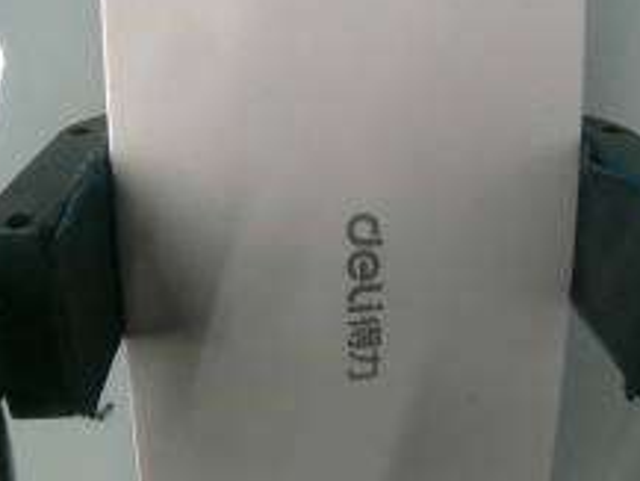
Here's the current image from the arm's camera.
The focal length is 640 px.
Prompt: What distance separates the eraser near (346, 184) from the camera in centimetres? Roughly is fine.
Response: 9 centimetres.

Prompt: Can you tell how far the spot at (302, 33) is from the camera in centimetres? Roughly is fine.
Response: 9 centimetres.

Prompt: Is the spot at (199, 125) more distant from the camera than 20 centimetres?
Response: No.

